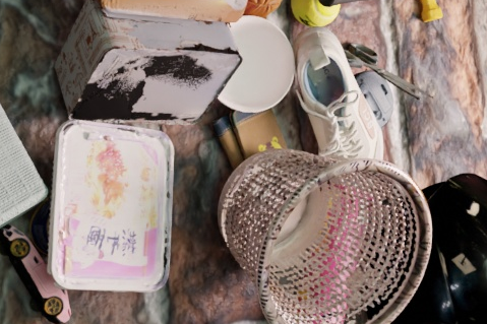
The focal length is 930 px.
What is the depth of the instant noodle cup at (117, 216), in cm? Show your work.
Endpoints: (110, 122), (110, 291)
True size ≈ 17.8 cm
Size in pixels = 291 - 122 = 169 px
Depth = focal length * true size / size in pixels = 930 * 17.8 / 169 = 98.0 cm
